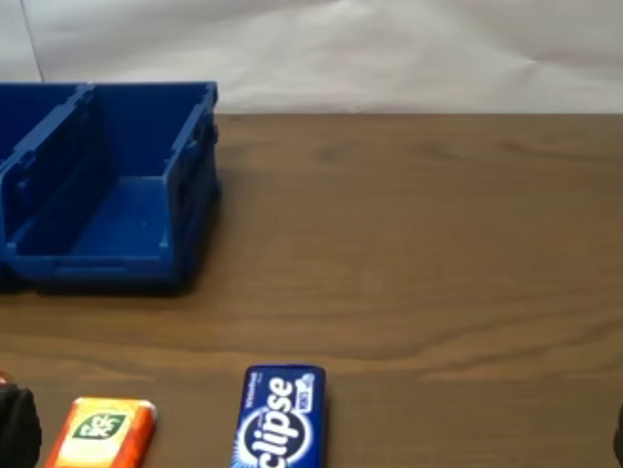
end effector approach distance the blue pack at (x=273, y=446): 10 cm.
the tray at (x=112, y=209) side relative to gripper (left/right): Left.
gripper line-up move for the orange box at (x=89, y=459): Left 11 cm and down 15 cm.
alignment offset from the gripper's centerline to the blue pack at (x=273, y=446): Left 3 cm and down 14 cm.
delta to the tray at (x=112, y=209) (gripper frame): Left 17 cm, down 15 cm and forward 32 cm.
